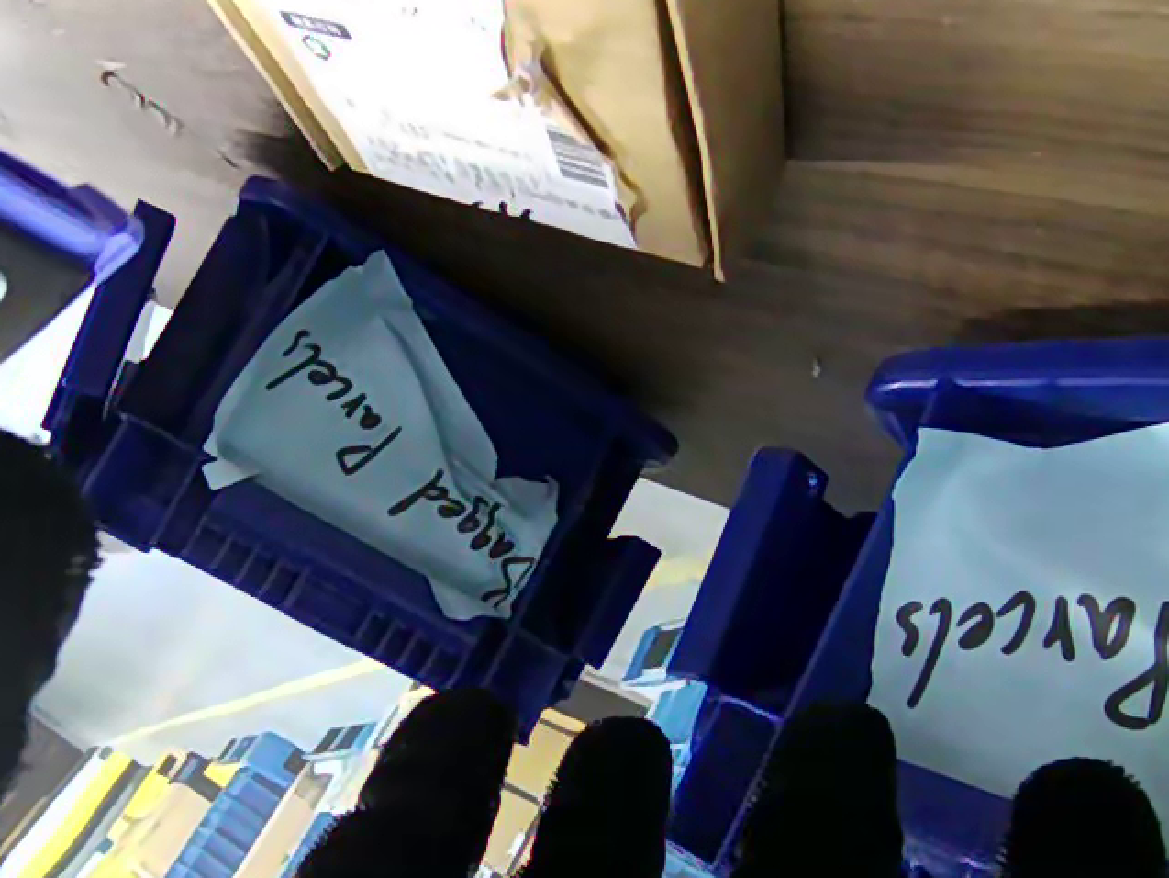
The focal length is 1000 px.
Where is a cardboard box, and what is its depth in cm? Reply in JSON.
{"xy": [503, 24], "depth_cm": 17.1}
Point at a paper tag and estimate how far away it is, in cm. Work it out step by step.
Location: (349, 428)
Endpoints: (259, 350), (555, 512)
Size in the image = √((555 - 259)² + (512 - 350)²) = 337 px
Actual size ≈ 12.3 cm
Depth = focal length × actual size / size in the image = 1000 × 12.3 / 337 = 36.5 cm
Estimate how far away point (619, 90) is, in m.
0.171
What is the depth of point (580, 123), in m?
0.184
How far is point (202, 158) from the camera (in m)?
0.393
